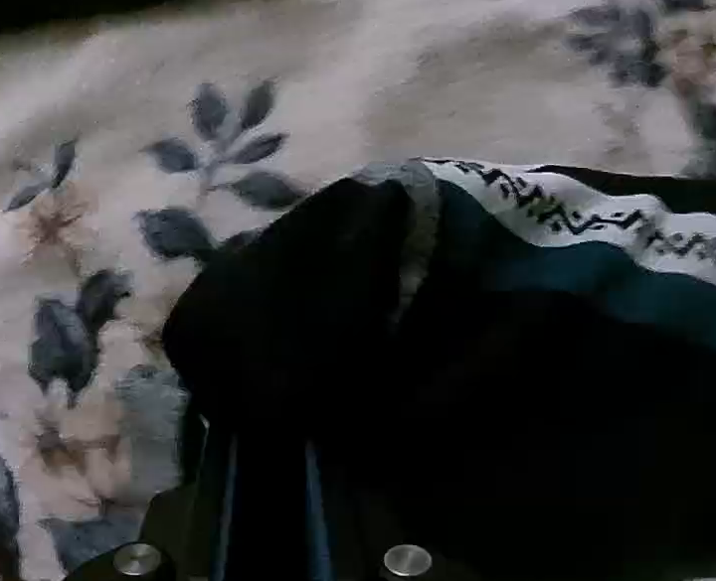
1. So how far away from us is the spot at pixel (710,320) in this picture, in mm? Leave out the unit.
130
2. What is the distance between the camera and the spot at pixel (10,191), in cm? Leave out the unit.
17.2
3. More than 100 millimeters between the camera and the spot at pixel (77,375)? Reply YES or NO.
YES.
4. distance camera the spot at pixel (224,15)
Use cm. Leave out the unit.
17.7
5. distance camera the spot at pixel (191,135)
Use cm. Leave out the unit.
17.2
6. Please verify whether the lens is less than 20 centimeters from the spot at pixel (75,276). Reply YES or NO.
YES.
